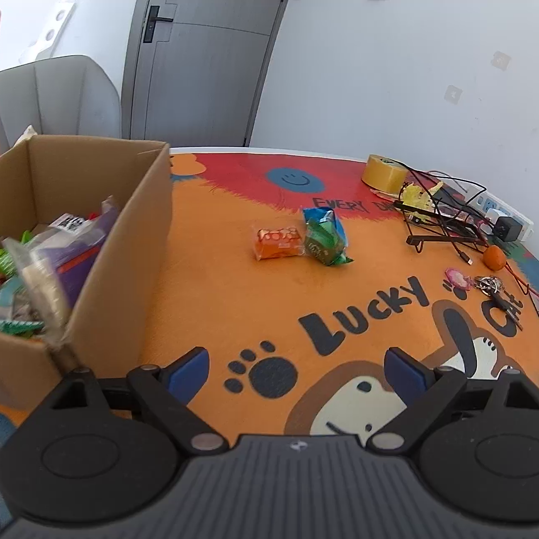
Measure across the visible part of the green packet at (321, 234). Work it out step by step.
Actual span ≈ 5.1 cm
Edges: (315, 218), (333, 265)
Span in the image = √((333 − 315)² + (265 − 218)²) = 50 px
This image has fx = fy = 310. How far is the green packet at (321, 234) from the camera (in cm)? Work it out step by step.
Depth = focal length × actual span ÷ span in the image = 310 × 5.1 ÷ 50 = 31.6 cm
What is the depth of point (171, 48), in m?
1.262
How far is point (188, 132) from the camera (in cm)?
170.4
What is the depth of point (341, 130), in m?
1.178
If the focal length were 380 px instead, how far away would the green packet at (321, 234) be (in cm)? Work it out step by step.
Depth = focal length × actual span ÷ span in the image = 380 × 5.1 ÷ 50 = 38.8 cm
